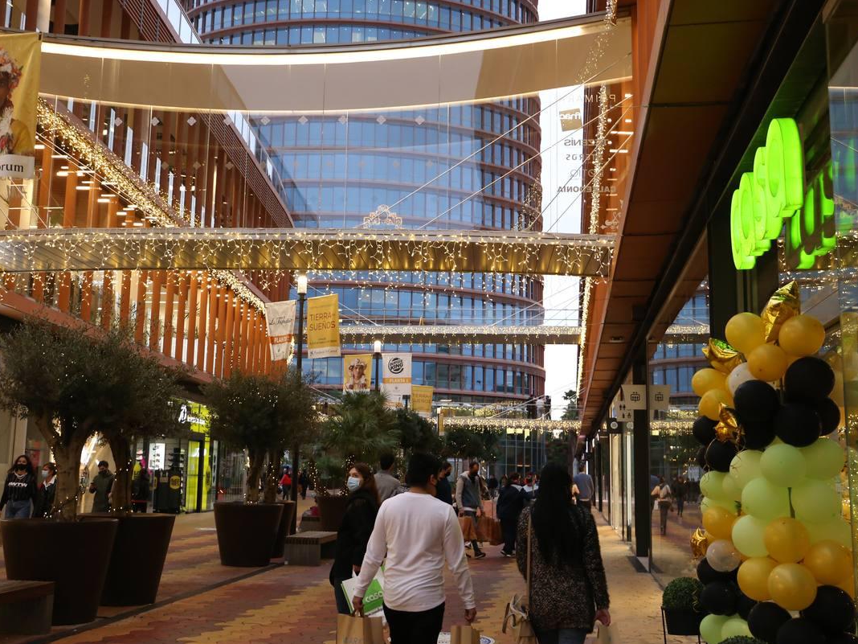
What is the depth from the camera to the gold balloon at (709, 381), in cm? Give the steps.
Opposite edges: (691, 381), (726, 381)
Real span parallel to the image plane ≈ 23.0 cm
Span in pixels = 726 − 691 = 35 px
Focal length ≈ 1020 px
Distance = focal length × real span / span in pixels = 1020 × 23.0 / 35 = 670.3 cm
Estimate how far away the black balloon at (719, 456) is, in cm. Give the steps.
Opposite edges: (704, 452), (737, 452)
Real span parallel to the image plane ≈ 20.1 cm
Span in pixels = 737 − 704 = 33 px
Distance = focal length × real span / span in pixels = 1020 × 20.1 / 33 = 621.3 cm
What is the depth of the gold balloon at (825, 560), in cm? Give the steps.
Opposite edges: (803, 562), (853, 562)
Real span parallel to the image plane ≈ 23.9 cm
Span in pixels = 853 − 803 = 50 px
Distance = focal length × real span / span in pixels = 1020 × 23.9 / 50 = 487.6 cm
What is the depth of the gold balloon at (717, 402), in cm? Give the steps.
Opposite edges: (698, 403), (731, 403)
Real span parallel to the image plane ≈ 21.3 cm
Span in pixels = 731 − 698 = 33 px
Distance = focal length × real span / span in pixels = 1020 × 21.3 / 33 = 658.4 cm
